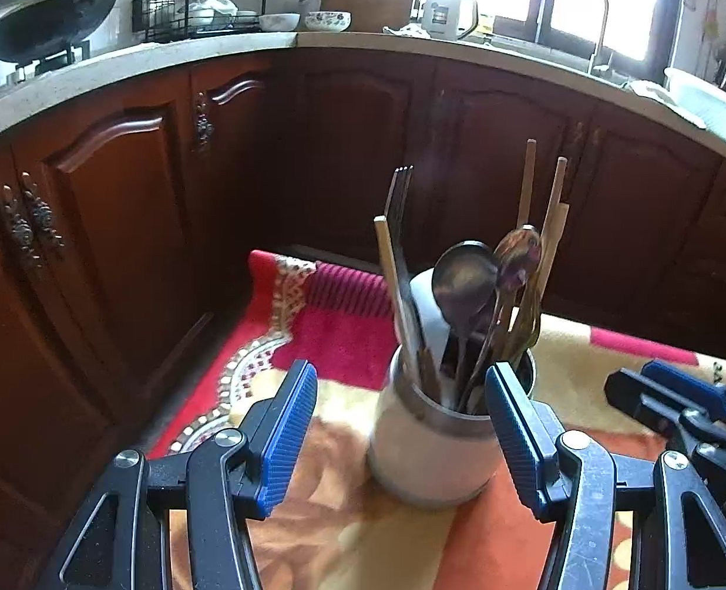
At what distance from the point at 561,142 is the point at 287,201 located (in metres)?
0.858

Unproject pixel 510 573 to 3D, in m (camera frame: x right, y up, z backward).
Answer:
(0.103, -0.211, -0.195)

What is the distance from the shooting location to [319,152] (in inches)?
39.81

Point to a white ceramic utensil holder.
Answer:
(427, 446)

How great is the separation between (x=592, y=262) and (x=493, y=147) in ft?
1.474

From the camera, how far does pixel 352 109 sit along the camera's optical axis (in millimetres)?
899

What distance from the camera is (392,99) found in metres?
0.848

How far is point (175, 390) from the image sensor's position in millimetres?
826

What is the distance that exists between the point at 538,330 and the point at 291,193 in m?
1.056

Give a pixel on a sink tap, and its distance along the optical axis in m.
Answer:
[604,24], 0.744 m

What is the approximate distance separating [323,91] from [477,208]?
54.5 cm

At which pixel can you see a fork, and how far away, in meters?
(395, 223), 0.162 meters

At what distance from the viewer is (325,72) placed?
852 mm

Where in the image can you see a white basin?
(715,105)

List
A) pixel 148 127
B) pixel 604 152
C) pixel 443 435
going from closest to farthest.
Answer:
pixel 443 435, pixel 148 127, pixel 604 152

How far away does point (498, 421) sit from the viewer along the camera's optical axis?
0.331 feet

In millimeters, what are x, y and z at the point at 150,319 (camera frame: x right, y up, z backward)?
(-467, -55, -697)

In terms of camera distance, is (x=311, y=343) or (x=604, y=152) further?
(x=604, y=152)

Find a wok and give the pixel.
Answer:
(52, 24)

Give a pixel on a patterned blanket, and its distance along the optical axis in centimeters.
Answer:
[345,557], 21.1 centimeters

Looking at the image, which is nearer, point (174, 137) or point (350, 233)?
point (174, 137)

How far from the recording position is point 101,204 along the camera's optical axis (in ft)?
1.620

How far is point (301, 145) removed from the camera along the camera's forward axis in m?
1.014
